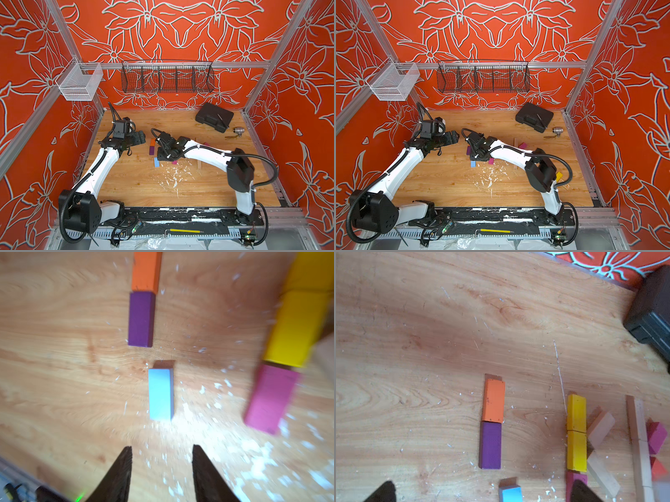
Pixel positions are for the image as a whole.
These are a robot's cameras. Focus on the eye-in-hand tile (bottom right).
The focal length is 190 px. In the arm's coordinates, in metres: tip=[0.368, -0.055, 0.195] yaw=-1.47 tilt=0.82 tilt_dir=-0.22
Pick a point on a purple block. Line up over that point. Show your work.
Purple block: pixel (490, 444)
Spot straight below the gripper: (441, 461)
Gap right in the picture ≈ 0.066 m
Gap up in the picture ≈ 0.020 m
Picture right, in the arm's axes = (cos(yaw), sin(yaw)) = (cos(-1.47), sin(-1.47)) = (0.101, -0.995)
Picture up, in the arm's axes = (-sin(yaw), cos(yaw)) = (0.995, 0.101)
Move = gap right × picture right + gap up × picture up = 0.066 × (0.101, -0.995) + 0.020 × (0.995, 0.101) = (0.027, -0.064) m
New position = tip + move = (0.368, -0.055) + (0.027, -0.064) = (0.395, -0.119) m
Distance to move = √(0.027² + (-0.064)²) = 0.069 m
Lined up already (within 0.02 m)? 0.069 ≥ 0.02, so no
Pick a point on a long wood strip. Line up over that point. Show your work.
Long wood strip: pixel (641, 453)
Spot straight below the gripper: (441, 461)
Gap right in the picture ≈ 0.368 m
Gap up in the picture ≈ 0.005 m
Picture right, in the arm's axes = (cos(yaw), sin(yaw)) = (cos(-1.47), sin(-1.47)) = (0.101, -0.995)
Picture up, in the arm's axes = (-sin(yaw), cos(yaw)) = (0.995, 0.101)
Move = gap right × picture right + gap up × picture up = 0.368 × (0.101, -0.995) + 0.005 × (0.995, 0.101) = (0.042, -0.366) m
New position = tip + move = (0.368, -0.055) + (0.042, -0.366) = (0.410, -0.421) m
Distance to move = √(0.042² + (-0.366)²) = 0.368 m
Lined up already (within 0.02 m)? 0.368 ≥ 0.02, so no
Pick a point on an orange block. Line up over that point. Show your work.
Orange block: pixel (493, 400)
Spot straight below the gripper: (441, 461)
Gap right in the picture ≈ 0.071 m
Gap up in the picture ≈ 0.080 m
Picture right, in the arm's axes = (cos(yaw), sin(yaw)) = (cos(-1.47), sin(-1.47)) = (0.101, -0.995)
Picture up, in the arm's axes = (-sin(yaw), cos(yaw)) = (0.995, 0.101)
Move = gap right × picture right + gap up × picture up = 0.071 × (0.101, -0.995) + 0.080 × (0.995, 0.101) = (0.087, -0.063) m
New position = tip + move = (0.368, -0.055) + (0.087, -0.063) = (0.455, -0.118) m
Distance to move = √(0.087² + (-0.063)²) = 0.107 m
Lined up already (within 0.02 m)? 0.107 ≥ 0.02, so no
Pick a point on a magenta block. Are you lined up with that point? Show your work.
Magenta block: pixel (655, 436)
Spot straight below the gripper: (441, 461)
Gap right in the picture ≈ 0.417 m
Gap up in the picture ≈ 0.034 m
Picture right, in the arm's axes = (cos(yaw), sin(yaw)) = (cos(-1.47), sin(-1.47)) = (0.101, -0.995)
Picture up, in the arm's axes = (-sin(yaw), cos(yaw)) = (0.995, 0.101)
Move = gap right × picture right + gap up × picture up = 0.417 × (0.101, -0.995) + 0.034 × (0.995, 0.101) = (0.076, -0.411) m
New position = tip + move = (0.368, -0.055) + (0.076, -0.411) = (0.444, -0.466) m
Distance to move = √(0.076² + (-0.411)²) = 0.418 m
Lined up (within 0.02 m)? 0.418 ≥ 0.02, so no
